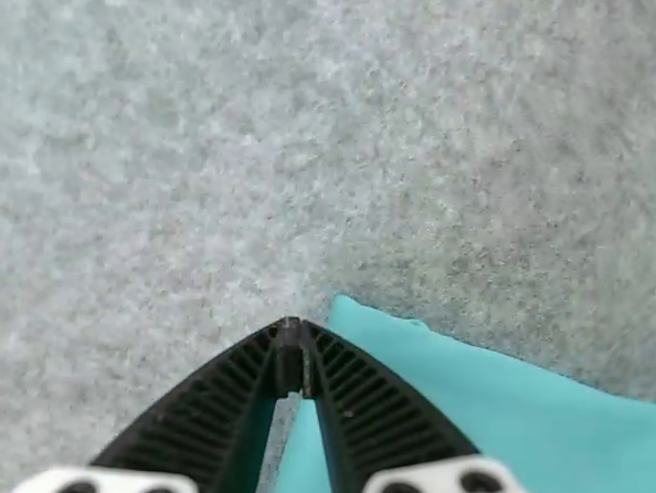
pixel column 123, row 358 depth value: 14.5 centimeters
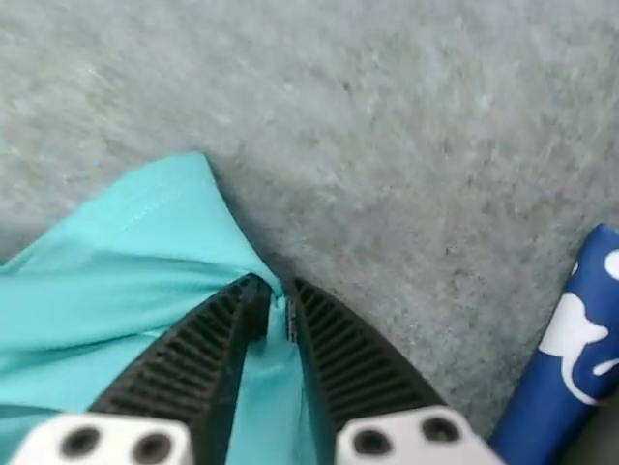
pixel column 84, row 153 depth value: 14.3 centimeters
